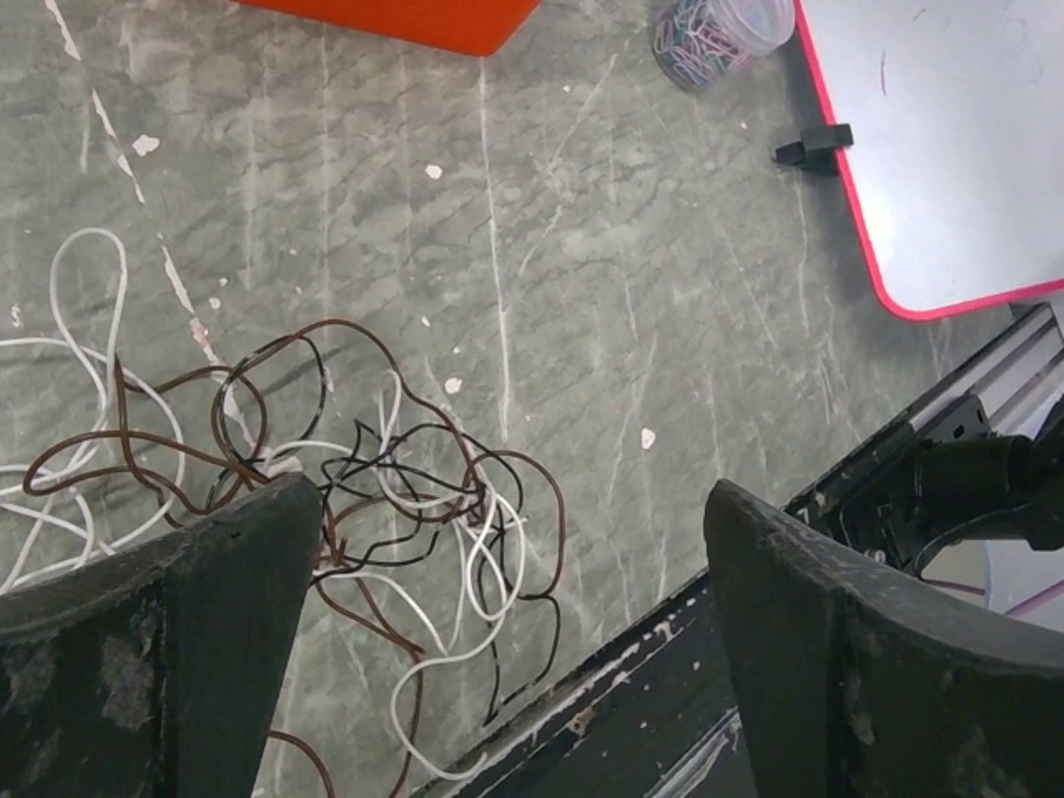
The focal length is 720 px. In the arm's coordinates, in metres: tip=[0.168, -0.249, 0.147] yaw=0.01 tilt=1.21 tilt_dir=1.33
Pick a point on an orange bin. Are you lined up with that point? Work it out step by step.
Orange bin: pixel (469, 34)
Going straight down, the gripper lands at: (311, 526)
Offset right in the picture ≈ 0.043 m
Offset up in the picture ≈ 0.218 m
Picture right, in the arm's axes = (cos(yaw), sin(yaw)) = (cos(0.01), sin(0.01)) = (1.000, 0.010)
Picture up, in the arm's axes = (-sin(yaw), cos(yaw)) = (-0.010, 1.000)
Move = offset right × picture right + offset up × picture up = 0.043 × (1.000, 0.010) + 0.218 × (-0.010, 1.000) = (0.041, 0.218) m
Target = tip + move = (0.168, -0.249) + (0.041, 0.218) = (0.209, -0.031) m
Distance to move = √(0.041² + 0.218²) = 0.222 m
Lined up (within 0.02 m)? 0.222 ≥ 0.02, so no
